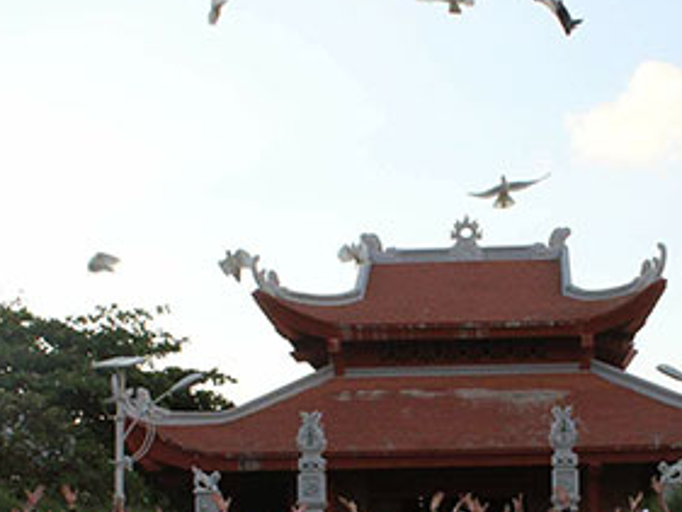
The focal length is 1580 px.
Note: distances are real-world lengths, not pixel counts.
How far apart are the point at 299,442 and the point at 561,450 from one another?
13.9 ft

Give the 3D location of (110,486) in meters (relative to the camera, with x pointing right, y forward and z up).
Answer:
(-4.59, 31.63, -4.60)

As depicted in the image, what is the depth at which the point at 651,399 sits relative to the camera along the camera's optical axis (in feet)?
96.3

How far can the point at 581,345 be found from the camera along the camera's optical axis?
1202 inches

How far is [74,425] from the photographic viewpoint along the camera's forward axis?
35.6 meters

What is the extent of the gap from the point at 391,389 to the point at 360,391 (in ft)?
2.00

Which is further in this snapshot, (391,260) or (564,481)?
(391,260)

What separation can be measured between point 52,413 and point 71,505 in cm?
1960

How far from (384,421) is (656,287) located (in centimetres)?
638

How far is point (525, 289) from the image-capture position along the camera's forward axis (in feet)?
105

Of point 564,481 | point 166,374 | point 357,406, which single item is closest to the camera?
point 564,481

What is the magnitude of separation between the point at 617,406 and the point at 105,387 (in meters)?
13.9

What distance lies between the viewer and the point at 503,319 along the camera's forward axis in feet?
99.6

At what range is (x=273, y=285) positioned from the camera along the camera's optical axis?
103ft

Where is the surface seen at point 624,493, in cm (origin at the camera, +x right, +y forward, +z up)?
(527, 2904, -441)

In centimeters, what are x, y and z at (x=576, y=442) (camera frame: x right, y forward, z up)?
(404, 2693, -321)

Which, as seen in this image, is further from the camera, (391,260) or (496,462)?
(391,260)

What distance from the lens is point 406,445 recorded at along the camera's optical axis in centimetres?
2780

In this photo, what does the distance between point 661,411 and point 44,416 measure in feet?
41.1

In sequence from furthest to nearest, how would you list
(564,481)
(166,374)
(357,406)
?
(166,374) > (357,406) > (564,481)

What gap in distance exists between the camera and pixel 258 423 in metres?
29.4

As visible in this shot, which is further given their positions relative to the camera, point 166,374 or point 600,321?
point 166,374

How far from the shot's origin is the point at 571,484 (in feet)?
82.4
